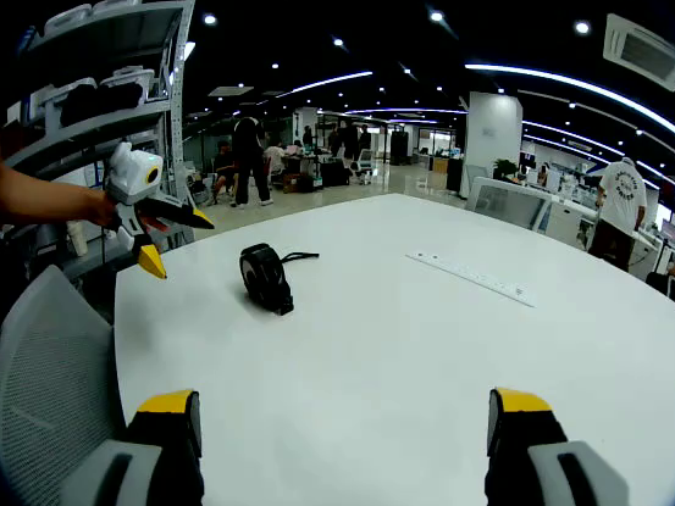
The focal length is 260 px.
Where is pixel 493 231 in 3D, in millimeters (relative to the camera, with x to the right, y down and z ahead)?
(514, -81, 743)

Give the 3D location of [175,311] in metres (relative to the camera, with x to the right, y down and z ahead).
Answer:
(-0.269, 0.091, 0.359)

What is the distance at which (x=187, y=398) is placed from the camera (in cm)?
8.4

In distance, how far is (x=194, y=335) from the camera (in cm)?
31.1

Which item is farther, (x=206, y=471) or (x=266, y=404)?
(x=266, y=404)

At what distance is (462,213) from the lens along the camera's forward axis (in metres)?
0.915

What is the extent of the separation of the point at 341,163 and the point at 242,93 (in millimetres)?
2944

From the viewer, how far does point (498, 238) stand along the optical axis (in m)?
0.685

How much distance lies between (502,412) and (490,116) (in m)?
5.745

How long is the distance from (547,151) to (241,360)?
7.130m

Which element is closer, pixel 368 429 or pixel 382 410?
pixel 368 429

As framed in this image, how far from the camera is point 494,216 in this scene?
1024 millimetres

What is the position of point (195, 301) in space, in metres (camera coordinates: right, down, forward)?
(-0.241, 0.079, 0.386)

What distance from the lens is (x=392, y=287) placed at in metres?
0.435

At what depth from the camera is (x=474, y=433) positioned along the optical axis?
0.181 meters

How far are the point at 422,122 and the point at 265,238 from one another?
612.3cm

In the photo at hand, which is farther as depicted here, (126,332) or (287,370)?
(126,332)

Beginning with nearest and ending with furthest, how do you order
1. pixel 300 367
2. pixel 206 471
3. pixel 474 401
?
pixel 206 471 < pixel 474 401 < pixel 300 367

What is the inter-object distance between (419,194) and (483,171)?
4.977 feet

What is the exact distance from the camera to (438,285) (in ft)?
1.440

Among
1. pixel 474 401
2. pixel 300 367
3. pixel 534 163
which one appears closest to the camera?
pixel 474 401

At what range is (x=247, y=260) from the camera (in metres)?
0.368

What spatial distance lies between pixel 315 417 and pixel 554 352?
34.6cm
